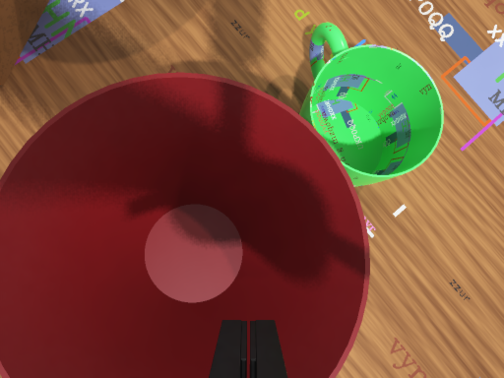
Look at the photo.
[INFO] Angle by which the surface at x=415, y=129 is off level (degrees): 87 deg
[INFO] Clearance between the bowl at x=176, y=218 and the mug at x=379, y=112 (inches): 0.7in
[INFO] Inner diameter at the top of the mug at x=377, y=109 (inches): 3.0in
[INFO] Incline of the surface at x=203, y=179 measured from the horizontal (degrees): 61 deg
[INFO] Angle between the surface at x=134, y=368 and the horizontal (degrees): 61 deg
